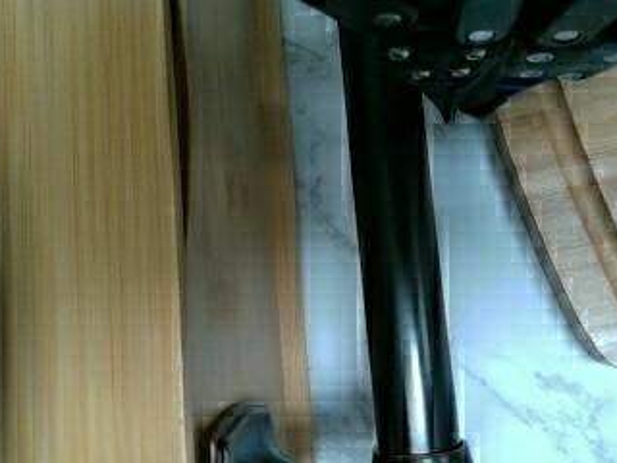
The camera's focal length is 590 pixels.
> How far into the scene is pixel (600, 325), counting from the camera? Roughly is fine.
The depth is 20 cm.
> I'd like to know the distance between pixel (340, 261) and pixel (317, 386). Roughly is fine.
Somewhere around 5 cm.
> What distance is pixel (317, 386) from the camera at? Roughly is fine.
It's 22 cm away.
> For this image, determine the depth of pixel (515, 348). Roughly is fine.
Maybe 21 cm.
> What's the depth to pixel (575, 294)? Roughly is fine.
Close to 20 cm.
